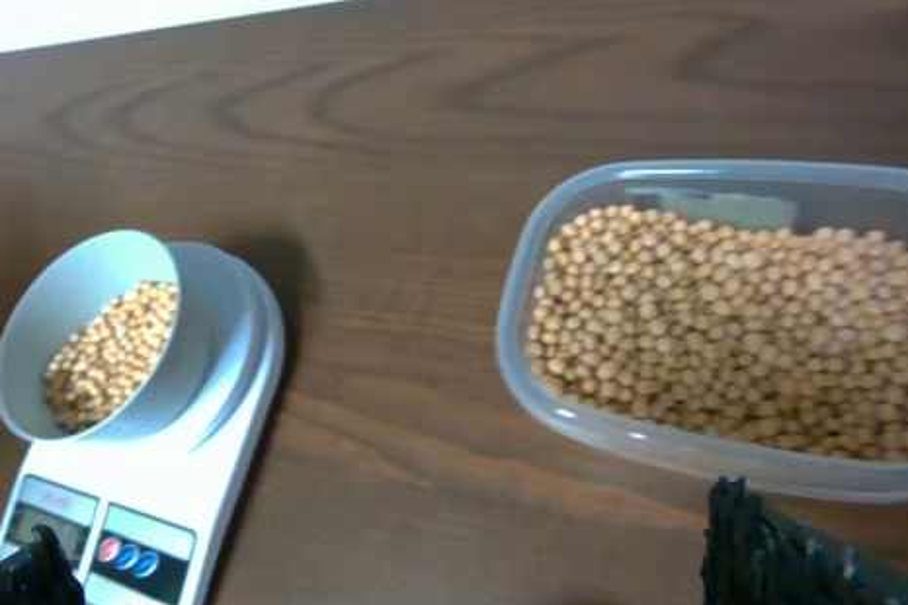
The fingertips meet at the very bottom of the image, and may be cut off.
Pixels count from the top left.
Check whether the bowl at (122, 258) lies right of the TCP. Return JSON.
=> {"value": false}
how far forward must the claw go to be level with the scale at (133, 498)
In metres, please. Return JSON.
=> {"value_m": 0.209}
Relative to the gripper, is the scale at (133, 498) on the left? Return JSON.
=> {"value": true}
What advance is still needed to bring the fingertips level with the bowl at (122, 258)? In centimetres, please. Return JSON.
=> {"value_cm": 27.5}
